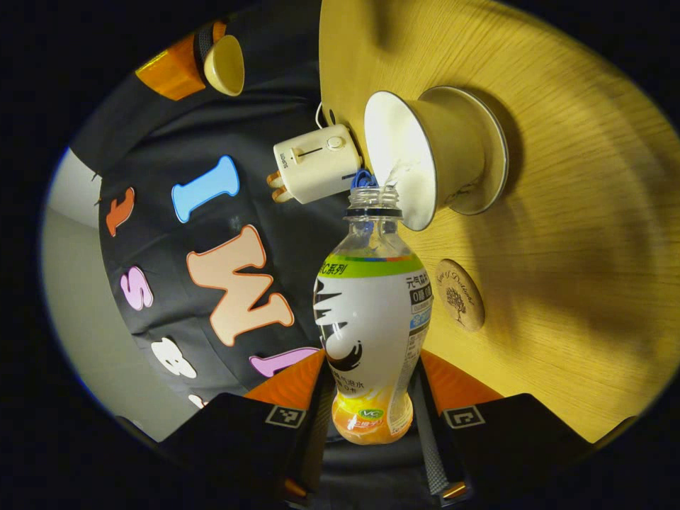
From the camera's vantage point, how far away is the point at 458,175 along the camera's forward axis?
0.243ft

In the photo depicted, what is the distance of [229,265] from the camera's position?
2.180 ft

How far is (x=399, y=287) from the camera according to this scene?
3.52 inches

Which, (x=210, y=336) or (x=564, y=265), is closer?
(x=564, y=265)

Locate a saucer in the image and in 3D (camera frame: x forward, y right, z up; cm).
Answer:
[499, 159], at (6.7, 6.3, 4.5)

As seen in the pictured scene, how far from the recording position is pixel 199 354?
2.275 ft

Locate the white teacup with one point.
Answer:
(446, 142)

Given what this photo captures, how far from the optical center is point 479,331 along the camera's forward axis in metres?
0.192

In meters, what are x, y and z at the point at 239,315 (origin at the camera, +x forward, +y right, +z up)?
(0.676, -0.338, -0.221)

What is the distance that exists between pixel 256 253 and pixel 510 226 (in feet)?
2.178

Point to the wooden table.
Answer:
(595, 248)

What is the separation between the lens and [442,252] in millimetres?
224

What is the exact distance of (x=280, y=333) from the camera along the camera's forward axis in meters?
0.688

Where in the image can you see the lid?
(224, 66)

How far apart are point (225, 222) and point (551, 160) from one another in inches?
29.82

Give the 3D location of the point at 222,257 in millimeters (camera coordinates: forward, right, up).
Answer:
(662, -382, -7)

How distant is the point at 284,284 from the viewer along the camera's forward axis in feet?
2.213

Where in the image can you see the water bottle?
(372, 312)

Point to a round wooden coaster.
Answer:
(460, 295)

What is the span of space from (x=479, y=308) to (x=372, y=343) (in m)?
0.142

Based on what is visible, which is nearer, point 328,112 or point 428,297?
point 428,297

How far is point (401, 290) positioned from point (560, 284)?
0.292 ft

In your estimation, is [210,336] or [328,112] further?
[210,336]
